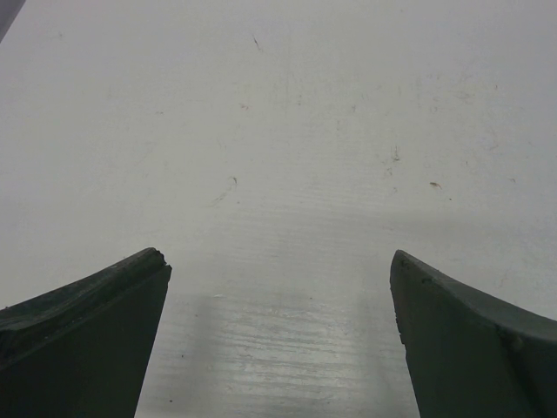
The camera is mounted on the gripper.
Find the depth of pixel column 380, row 90. No need to be exact. Tell me briefly.
=> Its depth is about 249 mm.
Measure the straight-line distance from pixel column 380, row 90 to pixel column 328, row 264. No need to be exact. Tell me briefly.
=> Close to 128 mm.
Of pixel column 417, row 145 and pixel column 475, row 43, which sits deeper in the scene? Tell me briefly.
=> Pixel column 475, row 43, I'd say.
what's the gap in depth from pixel column 328, row 264 to pixel column 204, row 165
No need to be exact. Tell me briefly.
=> Pixel column 204, row 165 sits 32 mm further back.
depth check: pixel column 297, row 355 beyond pixel column 365, row 108?
=> No.
I want to know how far pixel column 365, row 108 is from pixel column 475, row 43. No need to be exact. Tell me briefly.
=> Straight line: 103 mm.
